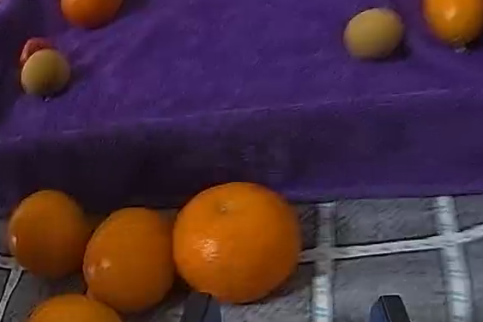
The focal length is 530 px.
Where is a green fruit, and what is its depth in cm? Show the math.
Location: (373, 33)
Edges: (343, 33), (403, 33)
Apparent span = 403 - 343 = 60 px
Actual span ≈ 2.7 cm
Distance from the camera = focal length * actual span / apparent span = 530 * 2.7 / 60 = 23.9 cm
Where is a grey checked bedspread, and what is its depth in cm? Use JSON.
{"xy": [453, 278], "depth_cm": 16.0}
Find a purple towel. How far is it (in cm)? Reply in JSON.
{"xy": [249, 72], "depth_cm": 24.9}
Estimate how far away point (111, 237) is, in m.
0.164
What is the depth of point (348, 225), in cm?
18.4
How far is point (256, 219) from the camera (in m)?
0.158
